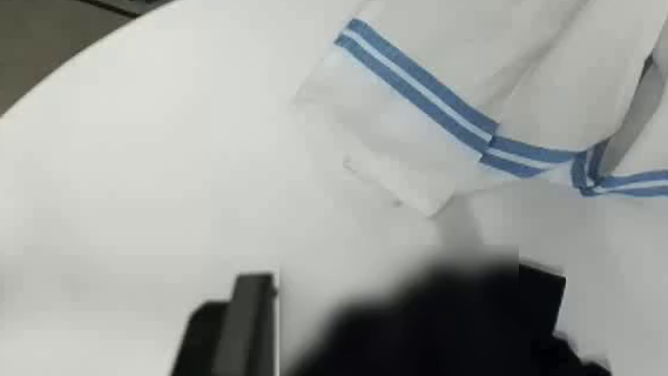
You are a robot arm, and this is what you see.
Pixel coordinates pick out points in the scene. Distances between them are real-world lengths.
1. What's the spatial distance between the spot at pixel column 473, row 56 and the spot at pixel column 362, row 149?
Around 106 mm
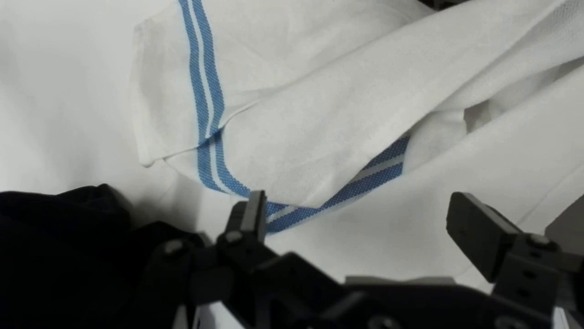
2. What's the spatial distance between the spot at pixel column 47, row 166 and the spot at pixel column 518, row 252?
Around 458 mm
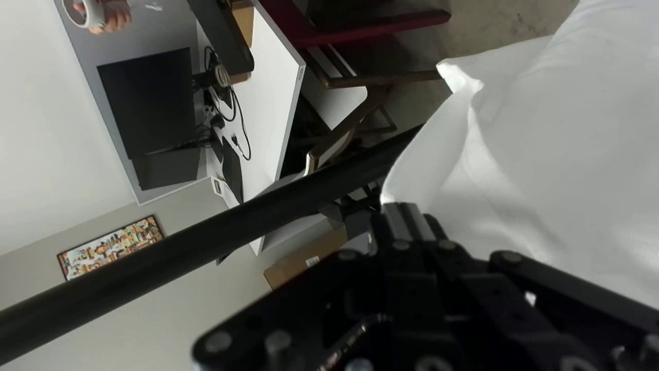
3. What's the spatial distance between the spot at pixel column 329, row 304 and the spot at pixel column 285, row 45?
Around 1116 mm
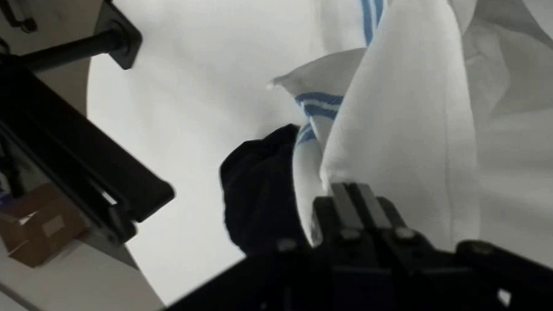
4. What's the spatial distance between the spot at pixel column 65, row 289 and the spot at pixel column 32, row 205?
Around 697 mm
